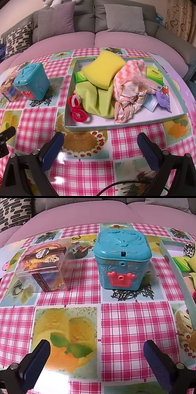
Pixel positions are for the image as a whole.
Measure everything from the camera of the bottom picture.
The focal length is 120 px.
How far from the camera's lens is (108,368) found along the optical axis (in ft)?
0.474

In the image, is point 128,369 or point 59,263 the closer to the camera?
point 128,369

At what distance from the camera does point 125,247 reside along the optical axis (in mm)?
149

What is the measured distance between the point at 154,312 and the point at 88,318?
11.1 centimetres

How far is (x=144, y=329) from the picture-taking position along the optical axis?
172 millimetres

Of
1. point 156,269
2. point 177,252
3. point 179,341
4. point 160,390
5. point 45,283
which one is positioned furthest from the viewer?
point 177,252

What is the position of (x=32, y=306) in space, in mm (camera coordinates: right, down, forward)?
(-127, 19, 211)

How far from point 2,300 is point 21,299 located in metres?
0.070

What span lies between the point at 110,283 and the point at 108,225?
0.937ft

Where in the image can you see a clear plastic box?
[45, 266]

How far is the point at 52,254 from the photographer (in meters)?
0.198

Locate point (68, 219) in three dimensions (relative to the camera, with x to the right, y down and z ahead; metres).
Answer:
(-0.138, -0.373, 0.484)

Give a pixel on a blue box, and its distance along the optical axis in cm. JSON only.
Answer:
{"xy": [121, 259], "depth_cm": 14.9}

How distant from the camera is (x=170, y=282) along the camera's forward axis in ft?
0.720

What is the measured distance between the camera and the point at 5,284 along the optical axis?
0.862 ft

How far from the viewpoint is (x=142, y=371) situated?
136 mm

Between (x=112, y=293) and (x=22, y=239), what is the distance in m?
0.484

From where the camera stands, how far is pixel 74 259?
27.2 centimetres

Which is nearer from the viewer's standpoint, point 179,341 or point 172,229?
point 179,341
